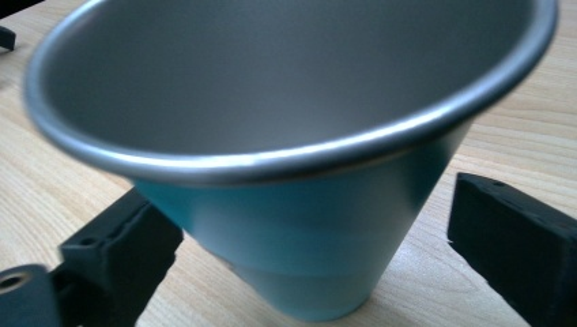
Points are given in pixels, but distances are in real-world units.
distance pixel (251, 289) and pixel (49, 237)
approx. 12.7 centimeters

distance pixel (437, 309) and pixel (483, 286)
approx. 2.3 centimeters

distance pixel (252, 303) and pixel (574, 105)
approx. 22.5 centimeters

